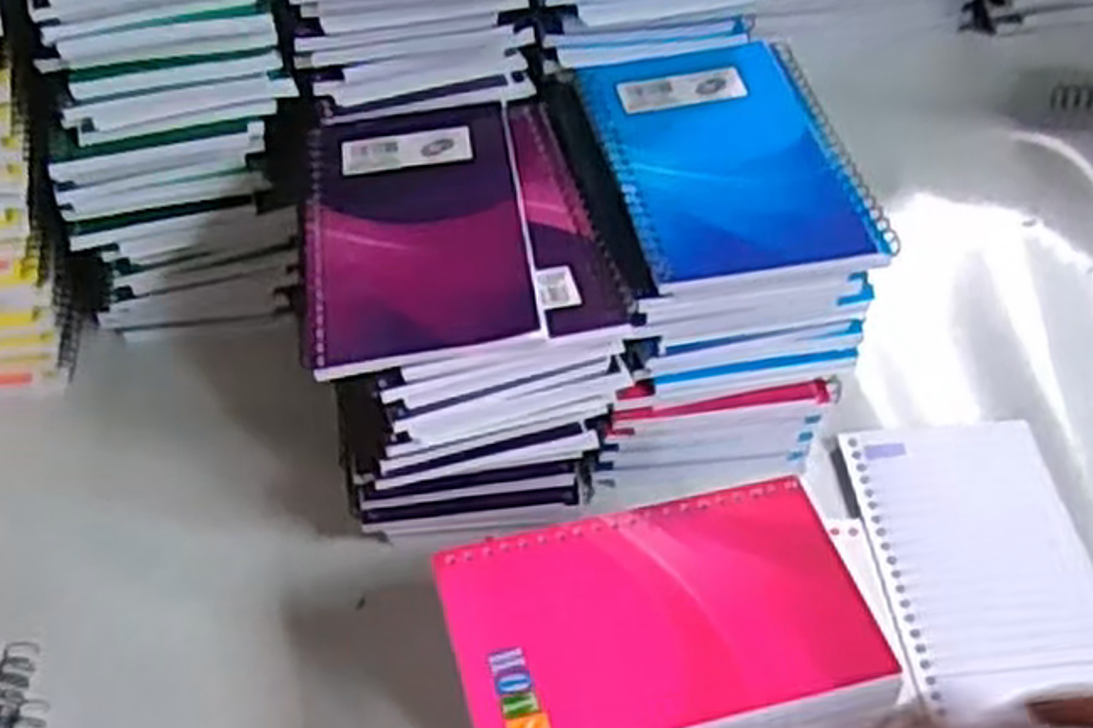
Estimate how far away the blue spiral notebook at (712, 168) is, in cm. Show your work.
Opposite edges: (569, 81), (895, 252)
True size ≈ 14.2 cm
Size in pixels = √((895 - 569)² + (252 - 81)²) = 368 px
Focal length ≈ 1210 px
Depth = focal length × true size / size in pixels = 1210 × 14.2 / 368 = 46.7 cm
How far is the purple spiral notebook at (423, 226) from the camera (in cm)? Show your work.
Opposite edges: (423, 112), (423, 360)
True size ≈ 9.2 cm
Size in pixels = 360 - 112 = 248 px
Depth = focal length × true size / size in pixels = 1210 × 9.2 / 248 = 44.9 cm
